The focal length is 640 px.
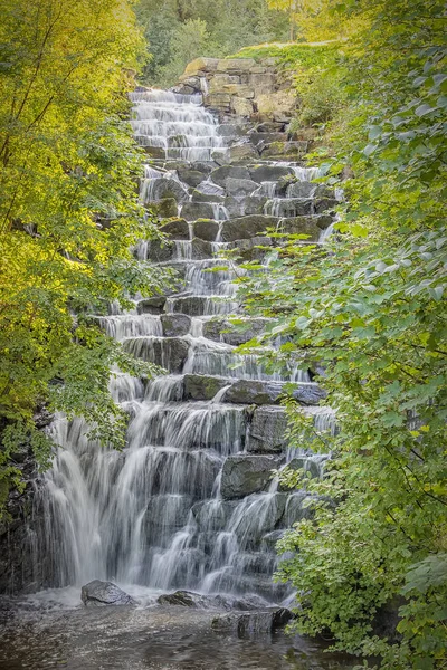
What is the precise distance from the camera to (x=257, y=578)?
9164 mm

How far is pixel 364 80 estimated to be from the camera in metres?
4.75

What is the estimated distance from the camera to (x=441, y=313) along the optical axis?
3549 millimetres

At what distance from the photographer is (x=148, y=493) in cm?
1082

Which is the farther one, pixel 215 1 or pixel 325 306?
pixel 215 1

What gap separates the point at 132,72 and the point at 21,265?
86.7 ft

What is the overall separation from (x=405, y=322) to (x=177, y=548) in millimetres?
7823

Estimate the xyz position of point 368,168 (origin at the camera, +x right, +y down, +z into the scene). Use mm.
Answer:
(1033, -1192, 4586)

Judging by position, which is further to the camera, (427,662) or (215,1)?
(215,1)

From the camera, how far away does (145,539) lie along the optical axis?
10.4 m

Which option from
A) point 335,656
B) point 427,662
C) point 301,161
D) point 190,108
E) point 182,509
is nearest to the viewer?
point 427,662

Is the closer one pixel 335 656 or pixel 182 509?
pixel 335 656

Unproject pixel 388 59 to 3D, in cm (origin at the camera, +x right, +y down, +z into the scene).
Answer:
(116, -193, 450)

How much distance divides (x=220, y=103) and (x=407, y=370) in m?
28.0

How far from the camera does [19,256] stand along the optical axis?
847 cm

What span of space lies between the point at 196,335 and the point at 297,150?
1313 centimetres

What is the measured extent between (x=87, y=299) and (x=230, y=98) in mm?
24741

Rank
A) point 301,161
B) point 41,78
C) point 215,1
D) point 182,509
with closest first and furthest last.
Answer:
point 41,78
point 182,509
point 301,161
point 215,1

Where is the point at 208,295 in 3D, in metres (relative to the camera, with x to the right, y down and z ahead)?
(-0.39, -1.03, 16.72)

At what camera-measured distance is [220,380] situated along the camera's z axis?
12.5 m

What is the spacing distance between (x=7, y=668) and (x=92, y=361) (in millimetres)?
3511

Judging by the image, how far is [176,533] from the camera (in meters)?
10.3

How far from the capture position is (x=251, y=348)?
175 inches
